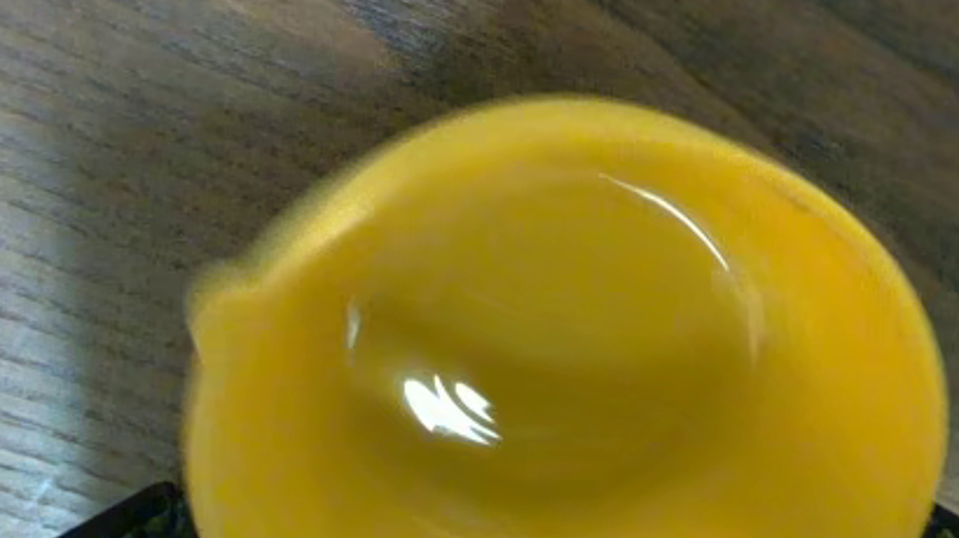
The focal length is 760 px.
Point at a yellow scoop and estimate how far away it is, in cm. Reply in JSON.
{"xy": [567, 403], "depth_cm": 9.2}
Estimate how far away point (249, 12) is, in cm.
8.6
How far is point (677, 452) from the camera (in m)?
0.09
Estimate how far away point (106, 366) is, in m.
0.09
